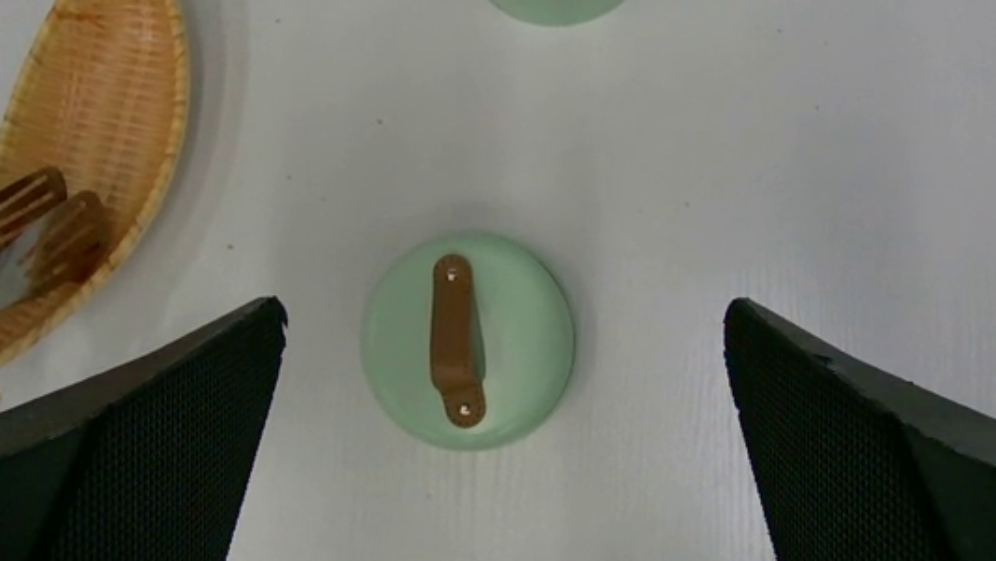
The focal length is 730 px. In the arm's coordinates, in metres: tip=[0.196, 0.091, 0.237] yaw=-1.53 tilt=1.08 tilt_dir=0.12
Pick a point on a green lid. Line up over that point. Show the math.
Green lid: pixel (518, 343)
Spot straight below the gripper: (564, 336)
Offset right in the image ≈ -0.021 m
Offset up in the image ≈ -0.004 m
Image right, in the arm's axes = (cos(yaw), sin(yaw)) = (cos(-1.53), sin(-1.53)) = (0.041, -0.999)
Image up, in the arm's axes = (-sin(yaw), cos(yaw)) = (0.999, 0.041)
Move = offset right * image right + offset up * image up = -0.021 * (0.041, -0.999) + (-0.004) * (0.999, 0.041) = (-0.005, 0.021) m
Goal = tip + move = (0.196, 0.091) + (-0.005, 0.021) = (0.191, 0.112) m
Length of the move = sqrt((-0.005)^2 + 0.021^2) = 0.022 m
Lined up already (within 0.02 m)? 0.022 >= 0.02, so no
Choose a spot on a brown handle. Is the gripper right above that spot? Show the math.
Brown handle: pixel (451, 337)
Spot straight below the gripper: (564, 336)
Offset right in the image ≈ -0.050 m
Offset up in the image ≈ -0.002 m
Image right, in the arm's axes = (cos(yaw), sin(yaw)) = (cos(-1.53), sin(-1.53)) = (0.041, -0.999)
Image up, in the arm's axes = (-sin(yaw), cos(yaw)) = (0.999, 0.041)
Move = offset right * image right + offset up * image up = -0.050 * (0.041, -0.999) + (-0.002) * (0.999, 0.041) = (-0.004, 0.050) m
Goal = tip + move = (0.196, 0.091) + (-0.004, 0.050) = (0.192, 0.141) m
Length of the move = sqrt((-0.004)^2 + 0.050^2) = 0.050 m
Lined up (within 0.02 m)? 0.050 >= 0.02, so no
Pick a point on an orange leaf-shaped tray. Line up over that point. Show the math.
Orange leaf-shaped tray: pixel (98, 103)
Spot straight below the gripper: (564, 336)
Offset right in the image ≈ -0.268 m
Offset up in the image ≈ 0.131 m
Image right, in the arm's axes = (cos(yaw), sin(yaw)) = (cos(-1.53), sin(-1.53)) = (0.041, -0.999)
Image up, in the arm's axes = (-sin(yaw), cos(yaw)) = (0.999, 0.041)
Move = offset right * image right + offset up * image up = -0.268 * (0.041, -0.999) + 0.131 * (0.999, 0.041) = (0.120, 0.273) m
Goal = tip + move = (0.196, 0.091) + (0.120, 0.273) = (0.316, 0.364) m
Length of the move = sqrt(0.120^2 + 0.273^2) = 0.298 m
Lined up already (within 0.02 m)? 0.298 >= 0.02, so no
